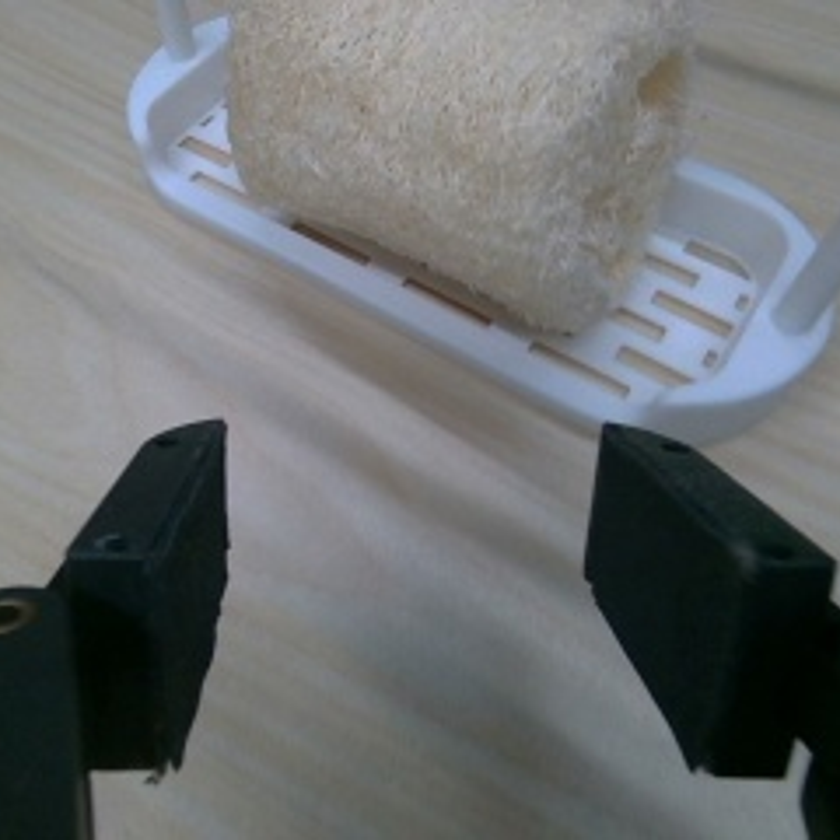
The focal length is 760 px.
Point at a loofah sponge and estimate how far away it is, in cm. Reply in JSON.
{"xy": [456, 127], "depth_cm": 12.3}
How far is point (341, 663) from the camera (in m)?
0.13
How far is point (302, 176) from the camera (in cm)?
14.5
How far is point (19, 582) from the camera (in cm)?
14.2
